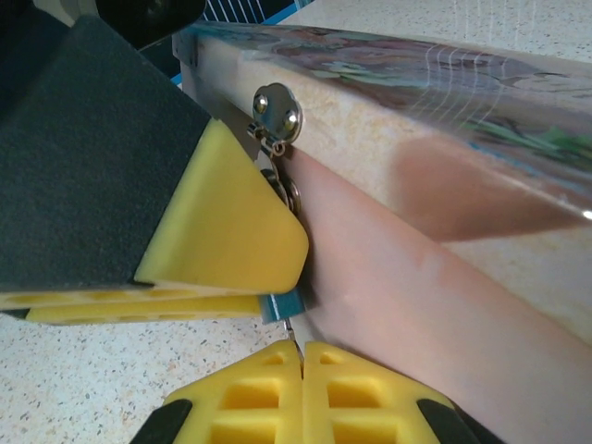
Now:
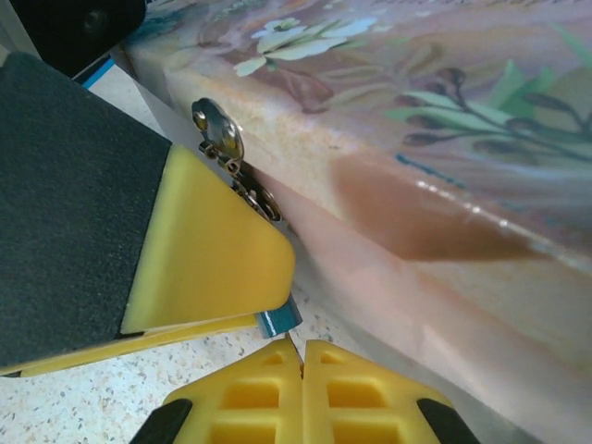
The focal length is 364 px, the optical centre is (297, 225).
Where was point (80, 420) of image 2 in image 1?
[100, 426]
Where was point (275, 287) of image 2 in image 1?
moved
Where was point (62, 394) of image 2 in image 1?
[87, 396]
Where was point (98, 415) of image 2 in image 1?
[117, 426]
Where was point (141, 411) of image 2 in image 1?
hidden
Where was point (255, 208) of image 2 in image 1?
moved
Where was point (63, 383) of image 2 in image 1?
[89, 385]
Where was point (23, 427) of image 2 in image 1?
[46, 418]
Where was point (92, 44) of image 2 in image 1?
moved
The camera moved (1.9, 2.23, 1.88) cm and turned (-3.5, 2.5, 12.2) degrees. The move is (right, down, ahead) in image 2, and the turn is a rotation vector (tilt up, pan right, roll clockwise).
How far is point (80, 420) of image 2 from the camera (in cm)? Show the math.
Match in image 1: (100, 426)
Lens distortion: small
Without the rotation = (100, 426) rotated by (3.5, -2.5, -12.2) degrees = (131, 440)
Disparity in x = 131 - 80 = 51 px
Pixels from centre = 131 - 297 = -166 px
Depth = (focal length * move right - pixels from centre * move ahead) / disparity = (364 * 1.9 - (-166) * 1.88) / 51 = (691.6 - (-312.08)) / 51 = 1003.68 / 51 = 19.7 cm
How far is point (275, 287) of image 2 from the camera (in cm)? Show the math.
Match in image 1: it moved, so can't triangulate
Depth ~ 8.4 cm
